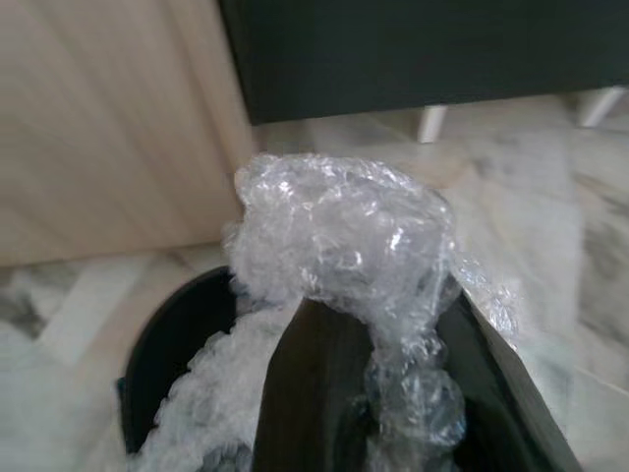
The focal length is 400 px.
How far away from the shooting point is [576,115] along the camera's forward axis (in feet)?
3.062

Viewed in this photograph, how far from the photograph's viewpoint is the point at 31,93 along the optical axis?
401 millimetres

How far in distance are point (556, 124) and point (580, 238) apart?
28.4 centimetres

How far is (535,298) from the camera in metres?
0.782

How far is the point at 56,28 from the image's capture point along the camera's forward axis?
34.2cm

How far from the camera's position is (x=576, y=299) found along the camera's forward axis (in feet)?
2.558

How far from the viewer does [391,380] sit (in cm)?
6.1

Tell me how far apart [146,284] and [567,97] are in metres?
1.059

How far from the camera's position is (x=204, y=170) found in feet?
1.814

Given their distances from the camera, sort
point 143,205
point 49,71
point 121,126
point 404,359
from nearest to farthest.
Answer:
point 404,359 < point 49,71 < point 121,126 < point 143,205

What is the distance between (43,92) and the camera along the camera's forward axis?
402 millimetres

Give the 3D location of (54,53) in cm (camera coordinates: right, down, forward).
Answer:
(-24.0, -16.4, 36.4)

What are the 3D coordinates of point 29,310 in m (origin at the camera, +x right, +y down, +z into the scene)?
(-0.587, 0.162, 0.814)

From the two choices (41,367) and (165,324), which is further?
(41,367)

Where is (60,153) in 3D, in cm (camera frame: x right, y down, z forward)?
(-31.2, -9.5, 48.5)

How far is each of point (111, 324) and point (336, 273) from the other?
85.3cm

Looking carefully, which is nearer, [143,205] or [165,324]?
[165,324]

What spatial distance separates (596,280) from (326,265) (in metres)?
0.919

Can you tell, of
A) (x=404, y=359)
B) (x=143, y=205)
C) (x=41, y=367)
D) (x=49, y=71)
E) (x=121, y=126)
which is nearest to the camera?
(x=404, y=359)

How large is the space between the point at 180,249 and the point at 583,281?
32.65 inches

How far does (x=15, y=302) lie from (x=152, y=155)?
0.573 meters

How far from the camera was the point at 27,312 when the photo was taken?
81.3cm
